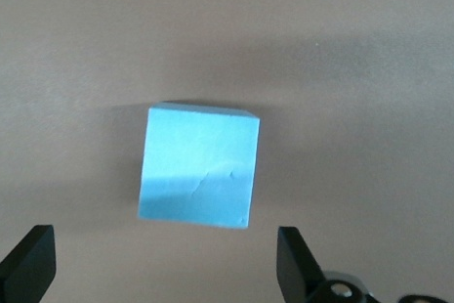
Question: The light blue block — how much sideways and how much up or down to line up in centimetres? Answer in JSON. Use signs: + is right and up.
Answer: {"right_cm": 1.6, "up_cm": 3.5}

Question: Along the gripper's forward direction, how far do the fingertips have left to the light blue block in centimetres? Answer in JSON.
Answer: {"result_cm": 4.0}

